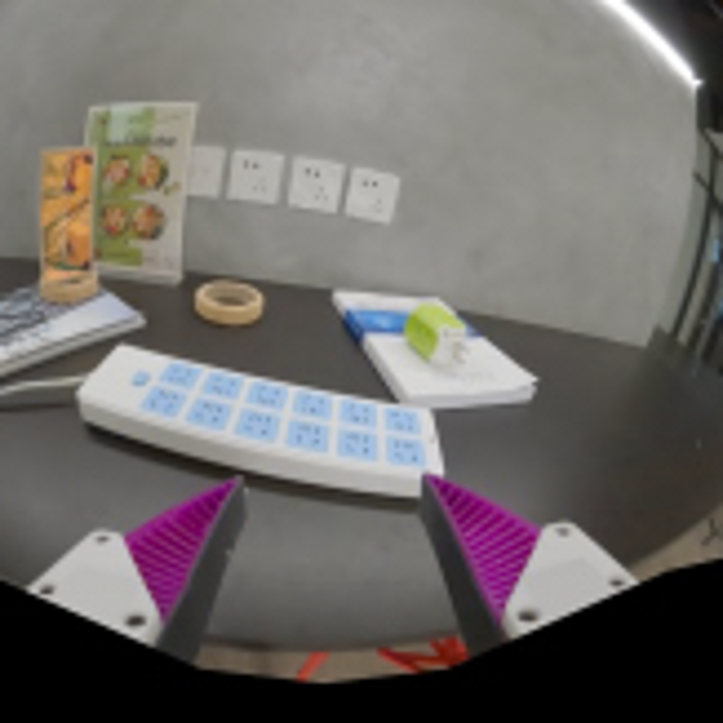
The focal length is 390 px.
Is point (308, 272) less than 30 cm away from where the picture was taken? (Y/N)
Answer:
N
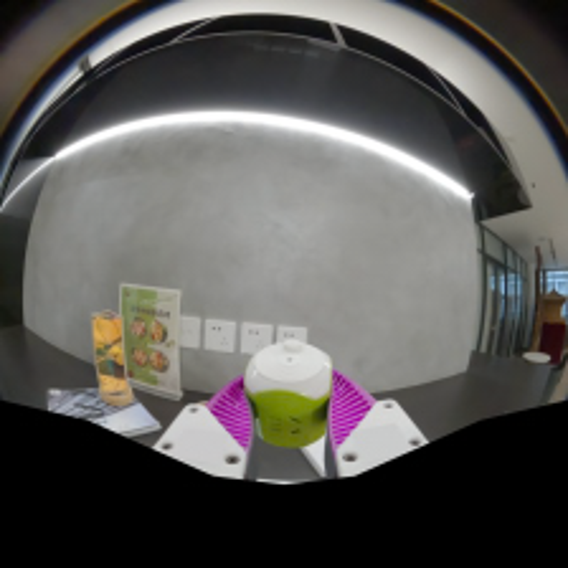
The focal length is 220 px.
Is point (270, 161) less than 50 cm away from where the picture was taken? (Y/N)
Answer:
N
